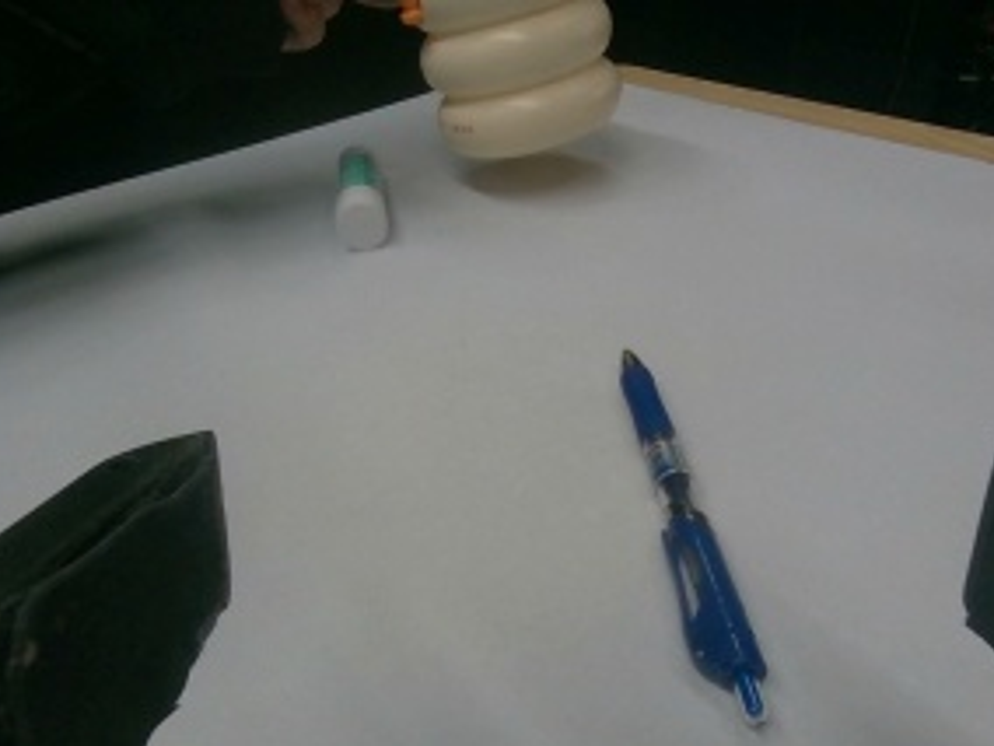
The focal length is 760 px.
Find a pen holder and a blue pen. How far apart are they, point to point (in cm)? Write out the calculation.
Pen holder: at (526, 78), depth ≈ 38.0 cm
Blue pen: at (715, 625), depth ≈ 18.2 cm
Offset across the image ≈ 22.4 cm
Depth offset = 38.0 - 18.2 = 19.8 cm
Straight-line distance = sqrt(offset across the image^2 + depth offset^2) = sqrt(22.4^2 + 19.8^2) = 29.9 cm
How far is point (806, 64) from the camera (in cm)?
145.9
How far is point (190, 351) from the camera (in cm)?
32.8
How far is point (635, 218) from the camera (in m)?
0.392
